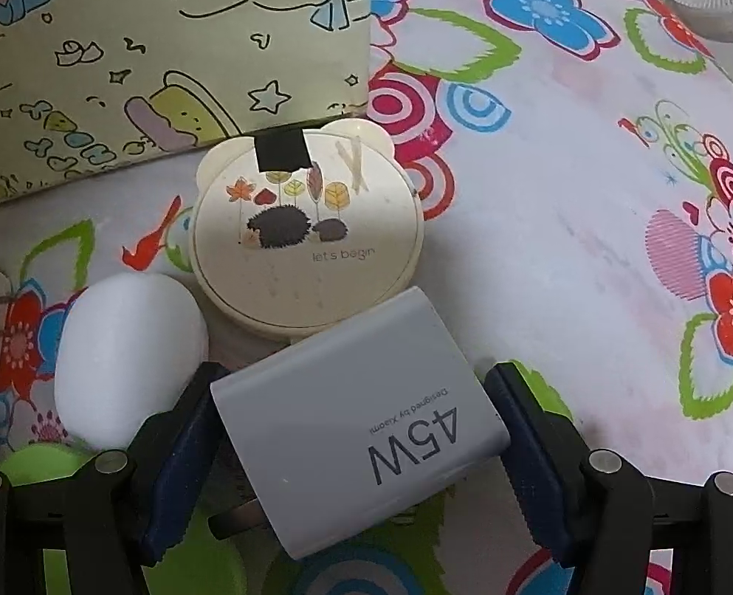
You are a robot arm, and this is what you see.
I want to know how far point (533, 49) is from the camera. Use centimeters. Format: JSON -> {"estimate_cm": 18.3}
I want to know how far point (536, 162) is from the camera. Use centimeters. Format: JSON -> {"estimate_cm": 15.6}
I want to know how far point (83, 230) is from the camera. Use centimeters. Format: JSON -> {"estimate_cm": 14.3}
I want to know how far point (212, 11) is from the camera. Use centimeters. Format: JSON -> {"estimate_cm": 9.9}
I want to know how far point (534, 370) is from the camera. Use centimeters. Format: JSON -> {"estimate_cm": 12.7}
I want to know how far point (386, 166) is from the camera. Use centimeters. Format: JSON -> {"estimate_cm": 14.4}
